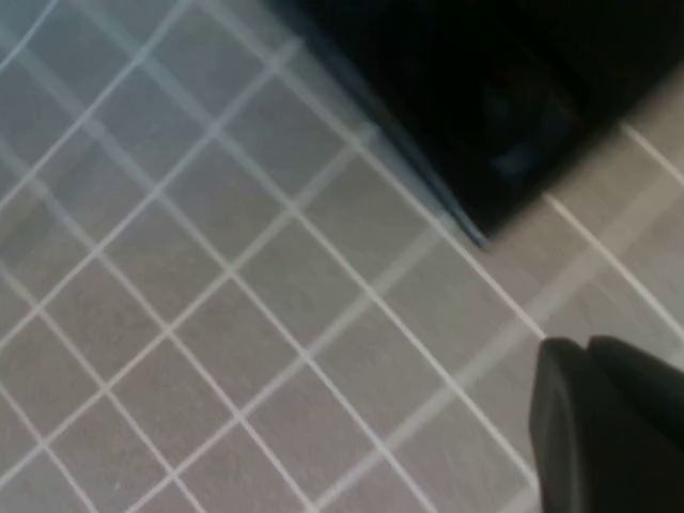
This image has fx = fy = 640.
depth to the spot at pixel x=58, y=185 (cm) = 29.5
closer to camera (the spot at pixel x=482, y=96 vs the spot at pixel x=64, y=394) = spot at pixel x=482, y=96
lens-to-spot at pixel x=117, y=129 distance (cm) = 29.2
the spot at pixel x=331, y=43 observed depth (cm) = 26.2
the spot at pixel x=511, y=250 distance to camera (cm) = 26.3
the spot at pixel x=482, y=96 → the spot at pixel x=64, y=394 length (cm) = 22.0
